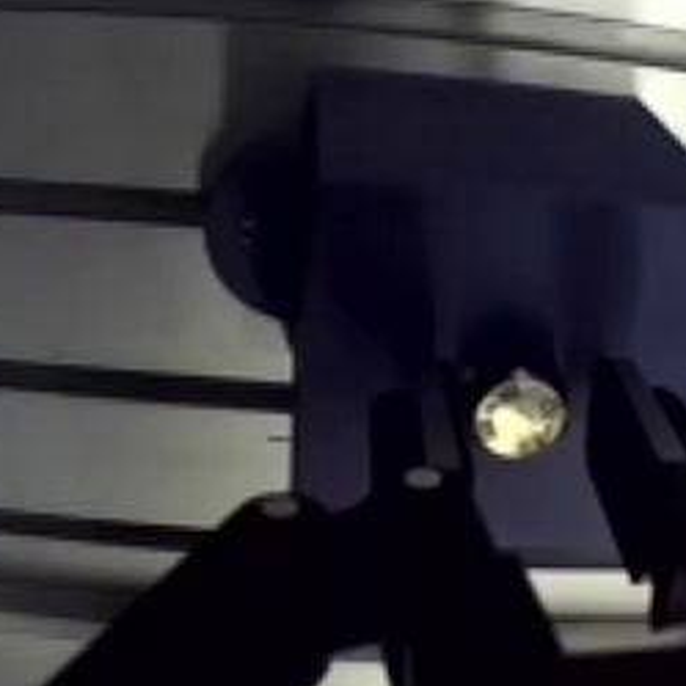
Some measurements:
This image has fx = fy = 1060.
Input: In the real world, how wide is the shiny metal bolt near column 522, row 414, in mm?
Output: 16 mm
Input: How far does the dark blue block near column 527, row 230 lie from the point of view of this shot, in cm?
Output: 17 cm
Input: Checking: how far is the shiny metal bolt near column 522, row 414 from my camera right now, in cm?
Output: 18 cm
